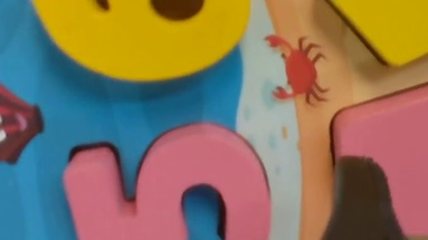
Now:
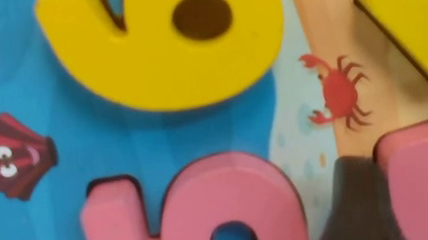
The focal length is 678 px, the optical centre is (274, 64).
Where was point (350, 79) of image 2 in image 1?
[310, 59]
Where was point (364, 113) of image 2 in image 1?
[323, 90]
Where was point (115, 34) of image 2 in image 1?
[98, 11]
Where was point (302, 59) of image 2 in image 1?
[267, 39]
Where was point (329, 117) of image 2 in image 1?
[290, 93]
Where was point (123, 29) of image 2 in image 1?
[106, 7]
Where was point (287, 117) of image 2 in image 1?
[253, 92]
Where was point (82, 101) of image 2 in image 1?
[67, 72]
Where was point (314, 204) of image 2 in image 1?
[276, 172]
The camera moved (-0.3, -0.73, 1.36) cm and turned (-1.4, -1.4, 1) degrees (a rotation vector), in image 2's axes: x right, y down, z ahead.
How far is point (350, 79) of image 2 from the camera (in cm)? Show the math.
Match in image 1: (310, 59)
Lens distortion: small
Without the rotation = (310, 59) rotated by (1.4, 1.4, -1) degrees = (326, 42)
Disparity in y = 42 - 79 = -37 px
Pixels from centre = 42 - 64 = -22 px
Depth = (focal length · move down - pixels from centre · move ahead) / disparity = (678 · (-0.73) - (-22) · 1.36) / (-37) = (-494.94 - (-29.92)) / (-37) = -465.02 / (-37) = 12.6 cm
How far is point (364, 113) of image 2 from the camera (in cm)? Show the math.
Match in image 1: (323, 90)
Lens distortion: small
Without the rotation = (323, 90) rotated by (1.4, 1.4, -1) degrees = (340, 72)
Disparity in y = 72 - 113 = -41 px
Pixels from centre = 72 - 64 = 8 px
Depth = (focal length · move down - pixels from centre · move ahead) / disparity = (678 · (-0.73) - 8 · 1.36) / (-41) = (-494.94 - 10.88) / (-41) = -505.82 / (-41) = 12.3 cm
